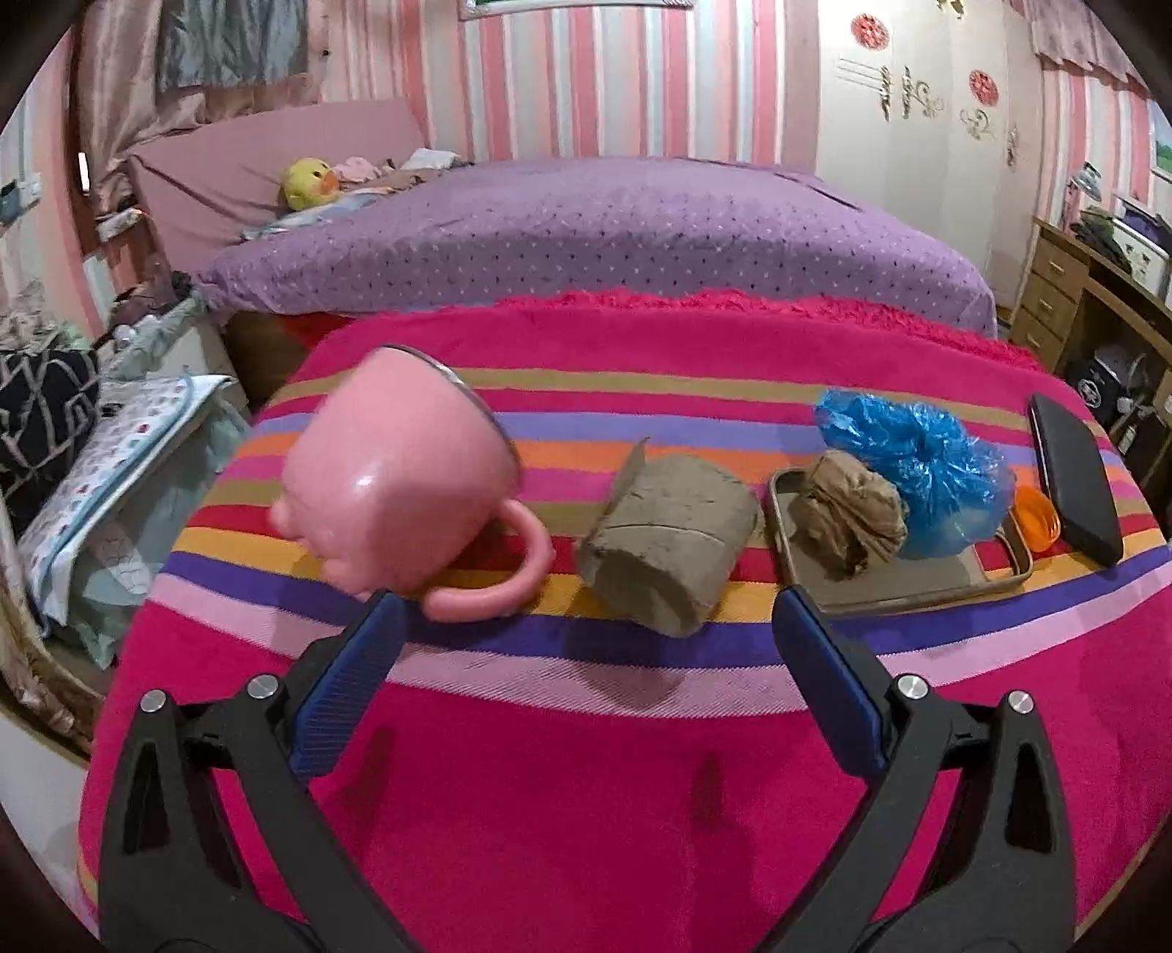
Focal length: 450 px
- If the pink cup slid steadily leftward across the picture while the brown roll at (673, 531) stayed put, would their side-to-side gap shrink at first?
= no
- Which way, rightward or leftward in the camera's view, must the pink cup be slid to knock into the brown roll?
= rightward
